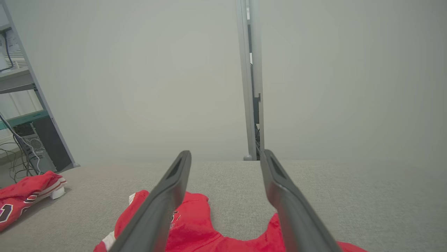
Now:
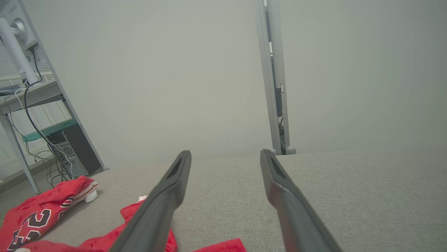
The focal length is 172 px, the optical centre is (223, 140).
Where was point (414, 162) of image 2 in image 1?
[366, 172]
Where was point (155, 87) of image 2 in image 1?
[135, 85]
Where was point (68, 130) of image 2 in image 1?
[38, 122]
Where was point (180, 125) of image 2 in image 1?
[159, 125]
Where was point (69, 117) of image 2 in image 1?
[40, 108]
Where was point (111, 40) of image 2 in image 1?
[93, 34]
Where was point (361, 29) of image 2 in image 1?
[332, 50]
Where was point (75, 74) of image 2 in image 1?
[50, 64]
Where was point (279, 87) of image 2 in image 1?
[257, 97]
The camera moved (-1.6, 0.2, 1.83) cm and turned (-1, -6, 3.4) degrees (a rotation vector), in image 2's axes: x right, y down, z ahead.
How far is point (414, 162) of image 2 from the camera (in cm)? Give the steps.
In image 1: (366, 172)
Lens distortion: too large to triangulate
Depth by eye ≈ 29.8 cm
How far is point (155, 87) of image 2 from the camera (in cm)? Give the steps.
In image 1: (135, 85)
Lens distortion: small
With the camera's turn undone = (135, 85) rotated by (1, 6, -3.4) degrees = (153, 89)
Disparity in x = 153 - 155 = -2 px, too small to triangulate
Depth by eye ≈ 71.2 cm
